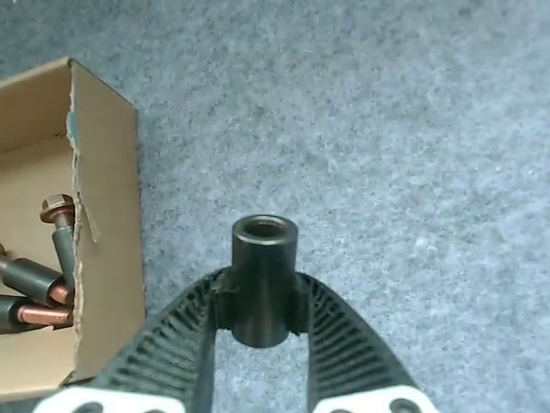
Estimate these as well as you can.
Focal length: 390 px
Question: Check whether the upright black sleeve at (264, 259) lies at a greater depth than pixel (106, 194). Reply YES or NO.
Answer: NO.

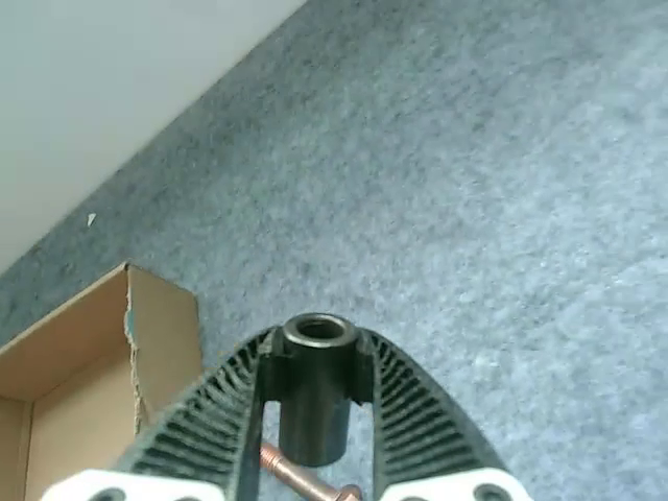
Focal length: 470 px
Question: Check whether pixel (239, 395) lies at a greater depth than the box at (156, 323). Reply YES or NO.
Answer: NO.

